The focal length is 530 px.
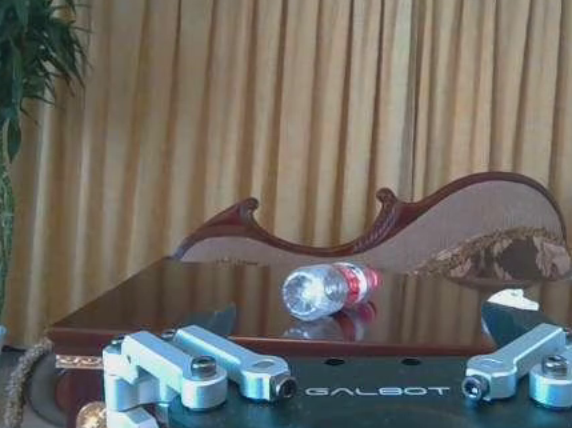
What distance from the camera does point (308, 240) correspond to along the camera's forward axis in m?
2.726

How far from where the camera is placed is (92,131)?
8.866 ft

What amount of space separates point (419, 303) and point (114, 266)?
7.495 feet

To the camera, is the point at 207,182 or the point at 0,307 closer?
the point at 0,307

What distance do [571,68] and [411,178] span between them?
43.27 inches

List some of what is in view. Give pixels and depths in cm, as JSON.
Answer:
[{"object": "red label", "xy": [354, 283], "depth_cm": 67.2}]

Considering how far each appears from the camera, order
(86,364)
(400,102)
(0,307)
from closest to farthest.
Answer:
(86,364) < (0,307) < (400,102)

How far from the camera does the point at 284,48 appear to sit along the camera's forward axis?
8.849 ft

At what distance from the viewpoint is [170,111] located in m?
2.705

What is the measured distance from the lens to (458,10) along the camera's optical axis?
272.0 centimetres

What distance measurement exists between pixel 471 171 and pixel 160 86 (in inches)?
65.88

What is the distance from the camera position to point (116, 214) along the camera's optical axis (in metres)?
2.739

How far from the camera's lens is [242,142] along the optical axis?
272.0 centimetres

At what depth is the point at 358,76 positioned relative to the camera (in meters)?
2.678

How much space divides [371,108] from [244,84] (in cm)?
66.4

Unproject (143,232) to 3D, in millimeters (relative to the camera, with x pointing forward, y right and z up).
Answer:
(2757, -721, -92)

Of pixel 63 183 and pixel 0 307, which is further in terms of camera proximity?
pixel 63 183

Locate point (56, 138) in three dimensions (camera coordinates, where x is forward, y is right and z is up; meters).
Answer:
(2.703, -1.137, 0.382)
